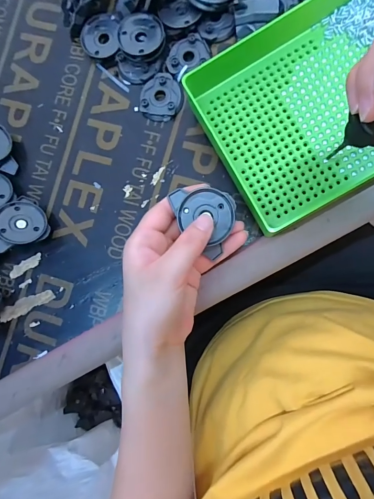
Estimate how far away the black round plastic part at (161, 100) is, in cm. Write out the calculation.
Endpoints: (162, 72), (162, 121)
Physical size ≈ 4.6 cm
Size in the image = 121 - 72 = 49 px
Focal length ≈ 300 px
Distance = focal length * physical size / size in the image = 300 * 4.6 / 49 = 28.2 cm
